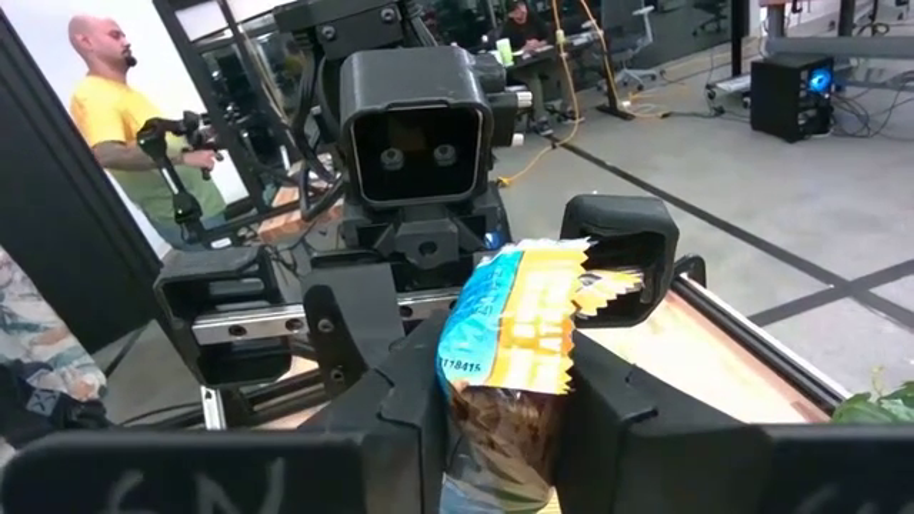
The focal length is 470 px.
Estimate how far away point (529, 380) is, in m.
0.070
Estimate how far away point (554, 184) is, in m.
3.507
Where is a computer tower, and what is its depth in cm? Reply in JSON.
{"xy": [791, 77], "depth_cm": 287.6}
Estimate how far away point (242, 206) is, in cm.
186.1
